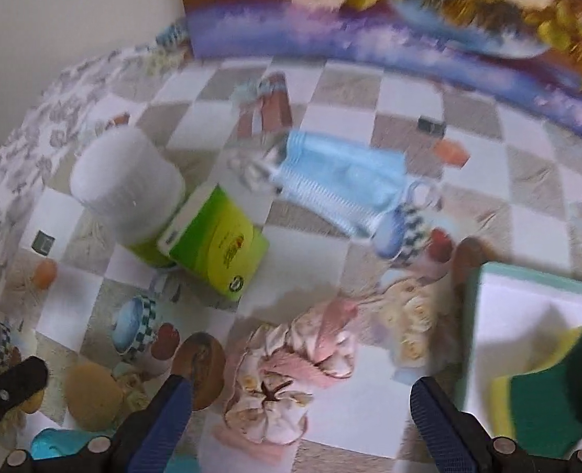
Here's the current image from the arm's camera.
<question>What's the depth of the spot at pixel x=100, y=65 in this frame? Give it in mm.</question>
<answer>429 millimeters.</answer>
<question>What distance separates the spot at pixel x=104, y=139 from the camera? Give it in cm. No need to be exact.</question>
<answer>16 centimeters.</answer>
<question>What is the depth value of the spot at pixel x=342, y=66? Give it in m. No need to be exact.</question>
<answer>0.32 meters.</answer>
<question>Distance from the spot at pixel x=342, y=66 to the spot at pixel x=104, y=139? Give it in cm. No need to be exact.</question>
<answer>26 centimeters.</answer>
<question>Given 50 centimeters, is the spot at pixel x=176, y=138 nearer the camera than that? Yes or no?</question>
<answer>Yes.</answer>
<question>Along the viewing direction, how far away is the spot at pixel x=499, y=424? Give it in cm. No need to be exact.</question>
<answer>14 centimeters.</answer>
